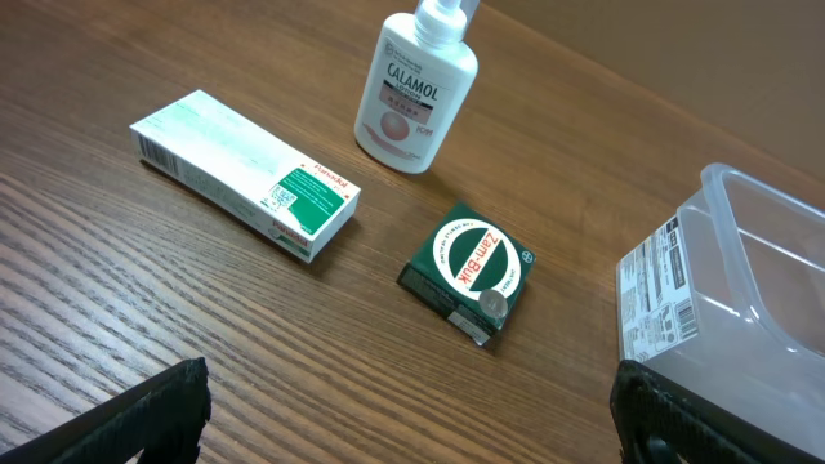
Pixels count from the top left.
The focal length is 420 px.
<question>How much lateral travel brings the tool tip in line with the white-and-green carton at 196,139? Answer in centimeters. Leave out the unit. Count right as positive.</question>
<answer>-12.1</answer>
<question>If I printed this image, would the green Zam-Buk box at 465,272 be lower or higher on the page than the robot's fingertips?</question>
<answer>higher</answer>
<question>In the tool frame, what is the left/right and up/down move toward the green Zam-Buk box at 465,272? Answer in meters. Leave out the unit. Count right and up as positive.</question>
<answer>(0.030, -0.054)</answer>
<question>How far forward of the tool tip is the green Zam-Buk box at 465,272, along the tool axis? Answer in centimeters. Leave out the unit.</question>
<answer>13.5</answer>
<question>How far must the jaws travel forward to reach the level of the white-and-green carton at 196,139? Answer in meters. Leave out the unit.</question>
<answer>0.160</answer>
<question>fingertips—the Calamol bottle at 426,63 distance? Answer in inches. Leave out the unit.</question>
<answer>7.6</answer>
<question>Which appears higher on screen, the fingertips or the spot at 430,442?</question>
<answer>the fingertips</answer>
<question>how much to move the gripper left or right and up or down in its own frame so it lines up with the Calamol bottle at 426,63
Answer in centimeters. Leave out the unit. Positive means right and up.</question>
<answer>(0.7, 5.4)</answer>
